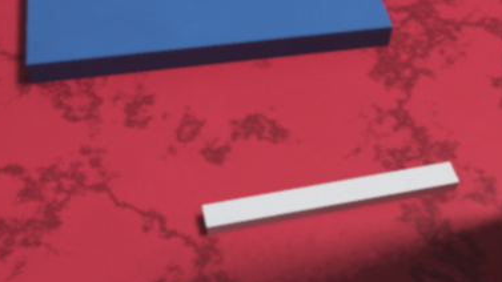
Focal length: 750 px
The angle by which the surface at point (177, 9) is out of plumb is 90°.
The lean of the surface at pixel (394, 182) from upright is 90°.
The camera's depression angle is 49°.
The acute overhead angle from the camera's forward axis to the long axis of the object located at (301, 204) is 77°.
